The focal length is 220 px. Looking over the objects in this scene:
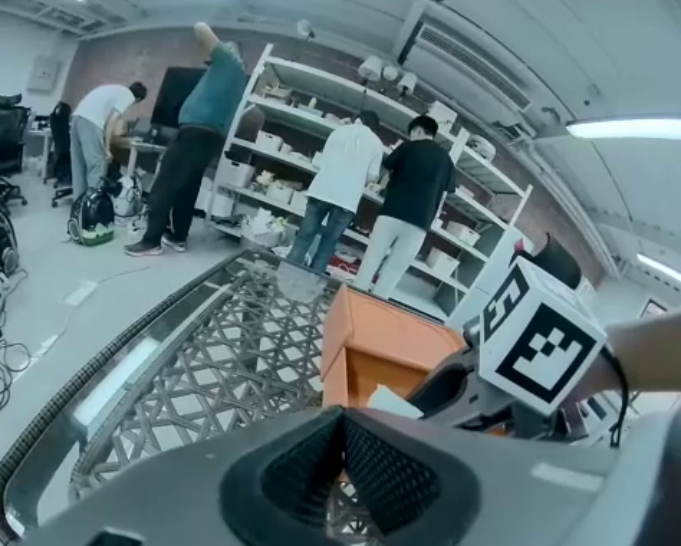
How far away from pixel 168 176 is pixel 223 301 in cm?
150.4

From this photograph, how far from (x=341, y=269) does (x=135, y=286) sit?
5.546 ft

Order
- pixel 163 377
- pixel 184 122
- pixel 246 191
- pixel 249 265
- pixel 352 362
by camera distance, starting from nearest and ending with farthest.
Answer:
pixel 163 377, pixel 352 362, pixel 249 265, pixel 184 122, pixel 246 191

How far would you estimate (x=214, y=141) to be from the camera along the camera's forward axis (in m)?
1.337

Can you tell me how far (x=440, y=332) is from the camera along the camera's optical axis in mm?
383

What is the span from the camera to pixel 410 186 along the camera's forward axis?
4.683ft

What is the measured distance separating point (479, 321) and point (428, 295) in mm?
3025

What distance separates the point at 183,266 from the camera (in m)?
1.473

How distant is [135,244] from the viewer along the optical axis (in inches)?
50.71

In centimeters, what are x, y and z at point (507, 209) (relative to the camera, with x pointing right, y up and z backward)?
(227.8, 93.1, -255.1)

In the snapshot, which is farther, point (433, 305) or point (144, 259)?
point (433, 305)

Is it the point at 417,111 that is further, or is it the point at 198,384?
the point at 417,111

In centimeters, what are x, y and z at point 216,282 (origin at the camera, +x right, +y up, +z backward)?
(-22.4, -1.3, -35.9)

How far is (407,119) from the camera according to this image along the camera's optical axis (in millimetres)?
1872

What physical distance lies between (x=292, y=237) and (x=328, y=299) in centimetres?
151.4

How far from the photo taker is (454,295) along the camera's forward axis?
8.410 ft

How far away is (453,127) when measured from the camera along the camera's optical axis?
7.539 ft
